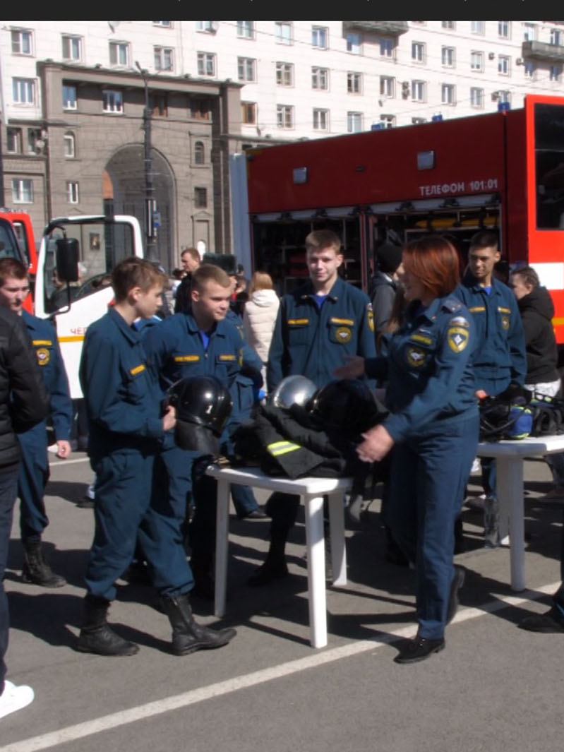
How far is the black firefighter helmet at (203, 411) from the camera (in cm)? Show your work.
Edges: (199, 376), (199, 455)
Actual size: about 36.1 cm
Size in pixels = 455 - 376 = 79 px
Focal length: about 1030 px
Depth = focal length * actual size / size in pixels = 1030 * 36.1 / 79 = 470.7 cm
